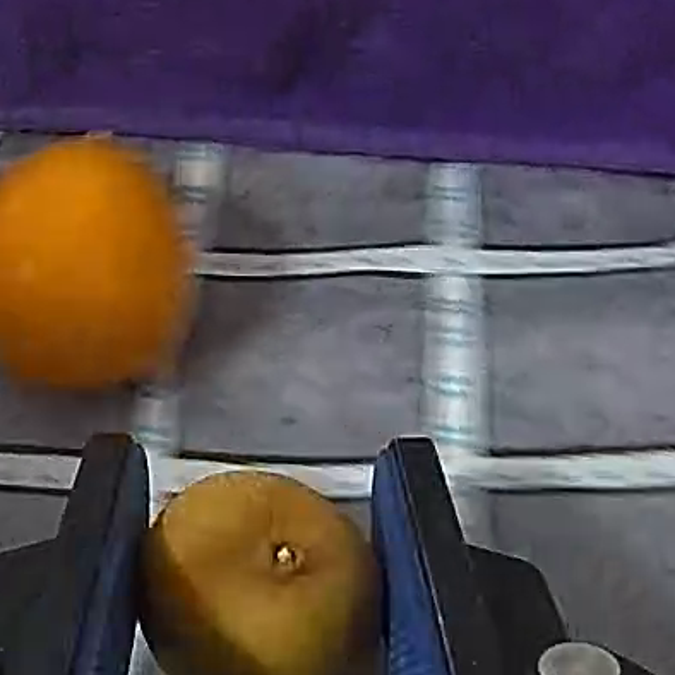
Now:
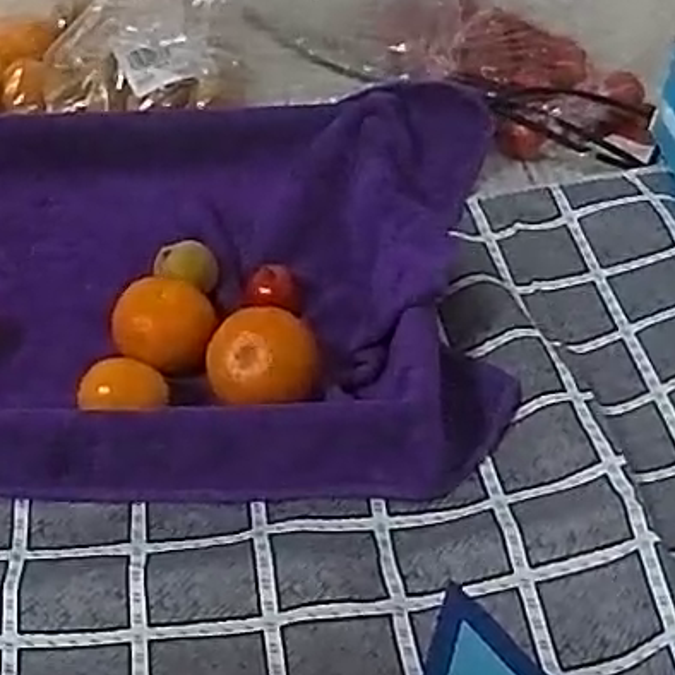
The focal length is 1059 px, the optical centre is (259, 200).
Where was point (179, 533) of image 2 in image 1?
[546, 236]
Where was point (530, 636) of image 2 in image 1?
out of view
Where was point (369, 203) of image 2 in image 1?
out of view
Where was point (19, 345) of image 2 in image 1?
out of view
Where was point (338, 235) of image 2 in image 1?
out of view
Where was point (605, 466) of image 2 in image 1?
out of view
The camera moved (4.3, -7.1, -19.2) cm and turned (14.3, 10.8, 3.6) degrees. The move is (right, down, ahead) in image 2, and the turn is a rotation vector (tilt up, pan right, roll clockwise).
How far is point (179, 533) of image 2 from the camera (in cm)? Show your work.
Match in image 1: (546, 236)
Lens distortion: too large to triangulate
Depth by eye ≈ 35.6 cm
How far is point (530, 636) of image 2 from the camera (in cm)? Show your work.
Match in image 1: out of view, so can't triangulate
Depth by eye ≈ 30.9 cm
